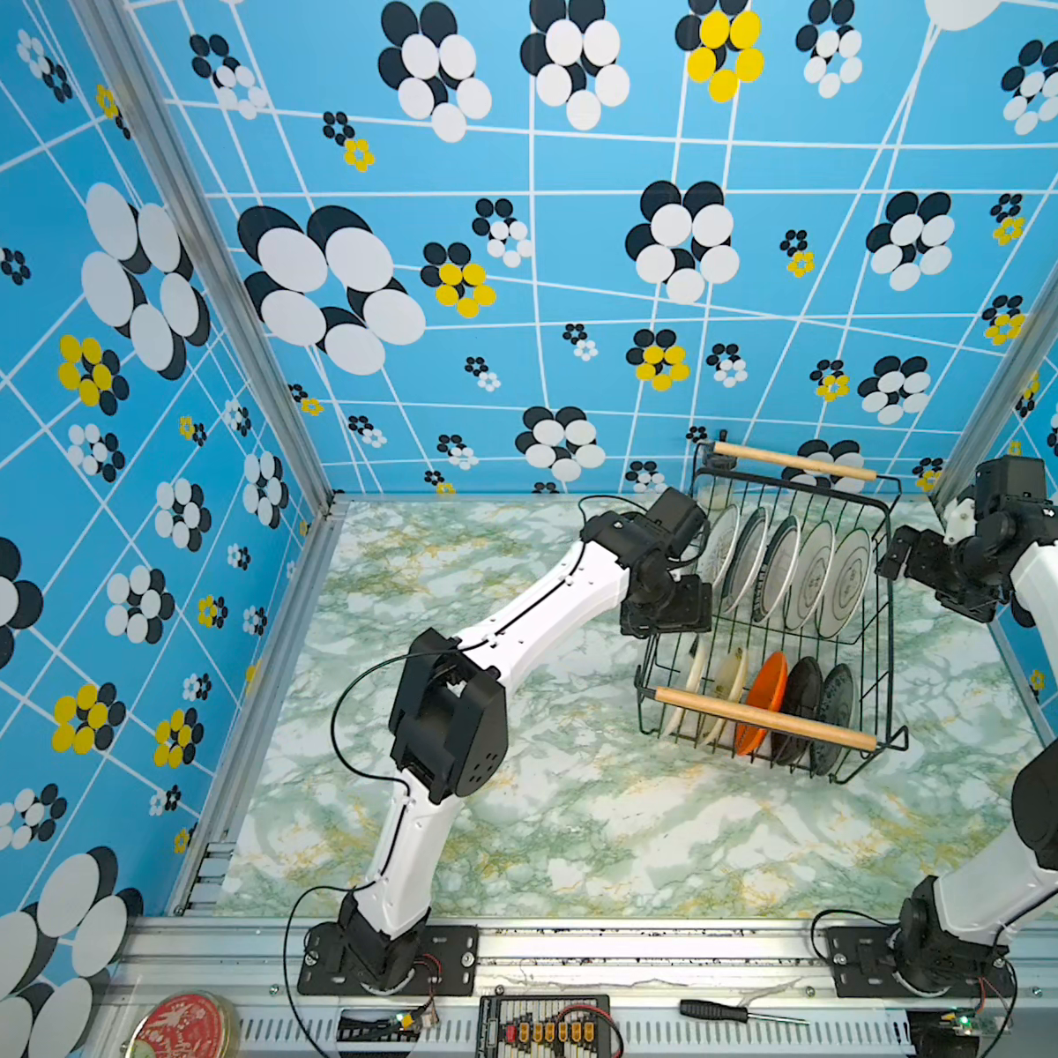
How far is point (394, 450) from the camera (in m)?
1.187
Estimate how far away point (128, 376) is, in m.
0.760
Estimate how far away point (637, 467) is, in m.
1.229
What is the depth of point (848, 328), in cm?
100.2
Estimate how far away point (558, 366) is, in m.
1.056
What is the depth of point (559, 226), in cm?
89.1
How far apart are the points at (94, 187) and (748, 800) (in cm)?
106.4
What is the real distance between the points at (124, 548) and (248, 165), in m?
0.504
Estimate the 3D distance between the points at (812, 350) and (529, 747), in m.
0.747
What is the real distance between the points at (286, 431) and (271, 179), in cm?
40.3
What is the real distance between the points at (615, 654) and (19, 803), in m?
0.711
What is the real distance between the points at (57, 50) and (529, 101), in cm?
48.3
